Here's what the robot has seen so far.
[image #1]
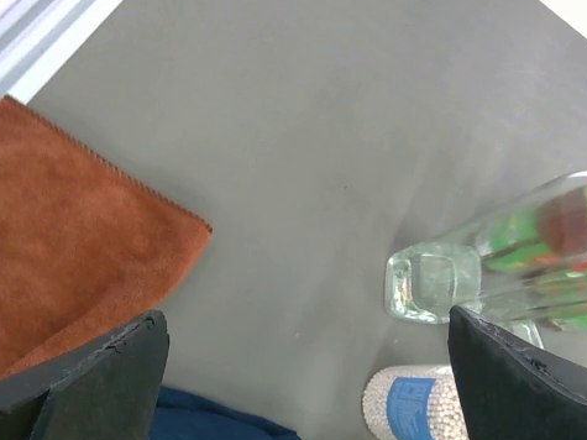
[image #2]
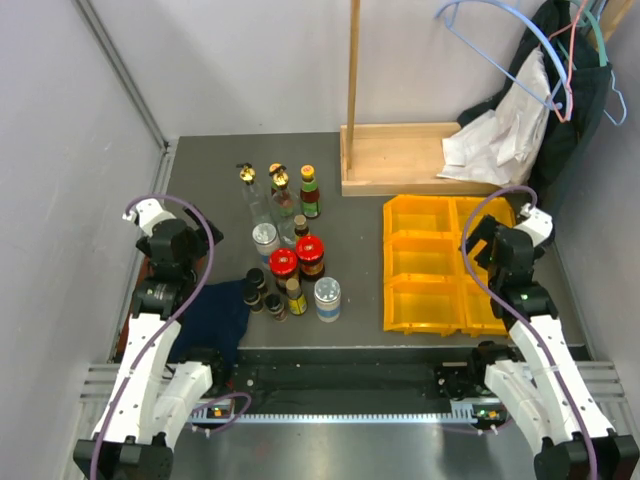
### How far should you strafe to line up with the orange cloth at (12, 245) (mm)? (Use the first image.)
left by 184

